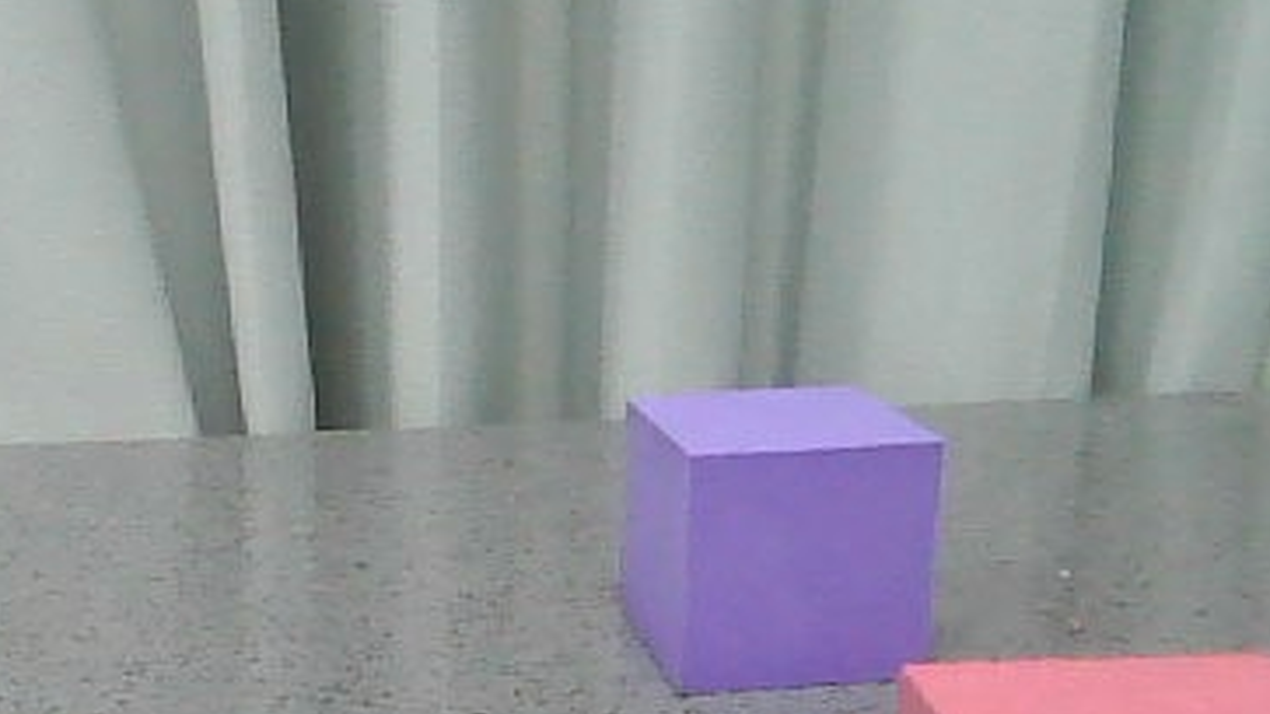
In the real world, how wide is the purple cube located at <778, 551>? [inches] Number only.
3.1
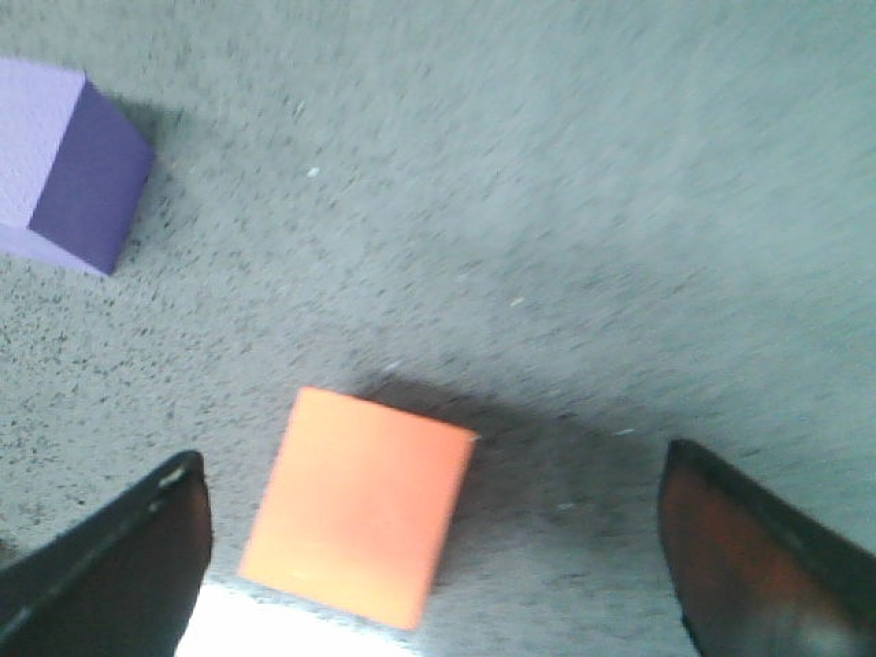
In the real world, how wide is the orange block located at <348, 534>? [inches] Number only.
2.3
